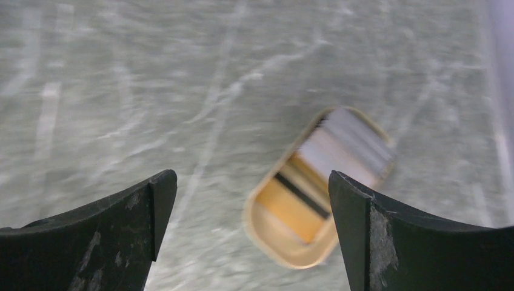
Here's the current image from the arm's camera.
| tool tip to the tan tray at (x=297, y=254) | 7 inches |
